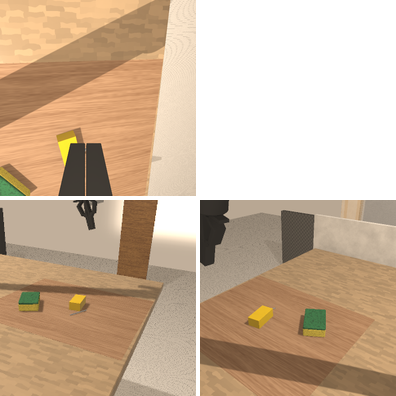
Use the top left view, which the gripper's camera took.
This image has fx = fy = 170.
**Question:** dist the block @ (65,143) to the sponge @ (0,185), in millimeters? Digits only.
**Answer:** 144

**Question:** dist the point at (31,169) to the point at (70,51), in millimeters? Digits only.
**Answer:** 262

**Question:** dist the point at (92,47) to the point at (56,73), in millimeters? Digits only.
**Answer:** 85

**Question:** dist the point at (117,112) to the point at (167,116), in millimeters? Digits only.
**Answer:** 1482

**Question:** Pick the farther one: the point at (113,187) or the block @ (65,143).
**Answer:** point at (113,187)

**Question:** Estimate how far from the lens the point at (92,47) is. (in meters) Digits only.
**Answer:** 0.324

